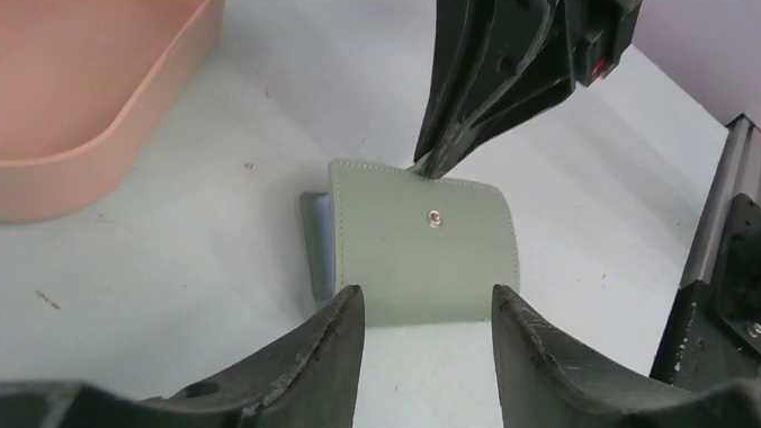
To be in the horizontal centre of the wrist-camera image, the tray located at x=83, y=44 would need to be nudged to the right.
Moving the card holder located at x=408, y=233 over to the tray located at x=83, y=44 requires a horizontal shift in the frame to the left.
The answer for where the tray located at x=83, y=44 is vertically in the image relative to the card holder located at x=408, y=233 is up.
